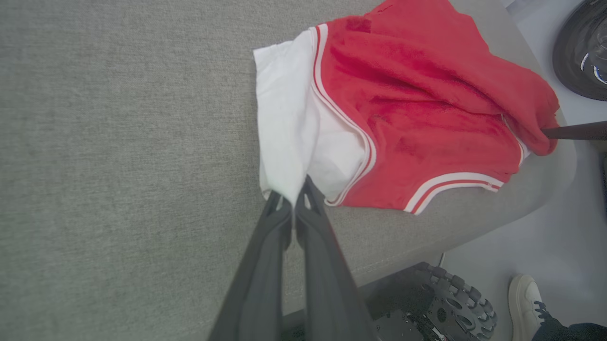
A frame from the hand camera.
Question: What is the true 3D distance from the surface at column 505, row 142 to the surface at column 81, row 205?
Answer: 15.6 inches

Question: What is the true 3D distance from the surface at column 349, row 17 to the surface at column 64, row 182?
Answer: 9.4 inches

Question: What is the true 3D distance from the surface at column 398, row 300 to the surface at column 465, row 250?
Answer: 19.0 inches

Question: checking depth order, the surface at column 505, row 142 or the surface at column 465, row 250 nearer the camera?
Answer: The surface at column 505, row 142

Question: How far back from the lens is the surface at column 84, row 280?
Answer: 4.8 inches

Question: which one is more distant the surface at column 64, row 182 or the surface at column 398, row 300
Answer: The surface at column 398, row 300

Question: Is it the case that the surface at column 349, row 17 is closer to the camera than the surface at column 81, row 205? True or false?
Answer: False

